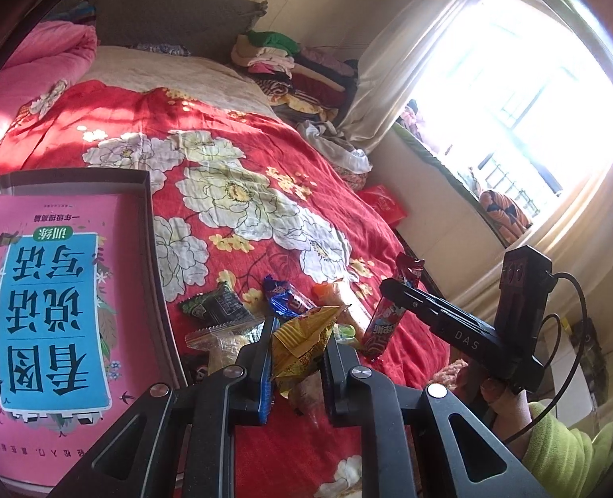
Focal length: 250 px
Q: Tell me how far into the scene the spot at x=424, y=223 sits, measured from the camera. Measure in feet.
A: 5.1
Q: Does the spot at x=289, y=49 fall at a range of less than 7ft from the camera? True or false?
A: true
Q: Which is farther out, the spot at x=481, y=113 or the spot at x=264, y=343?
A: spot at x=481, y=113
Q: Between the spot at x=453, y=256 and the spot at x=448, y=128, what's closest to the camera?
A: spot at x=453, y=256
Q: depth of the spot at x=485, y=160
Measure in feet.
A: 5.4
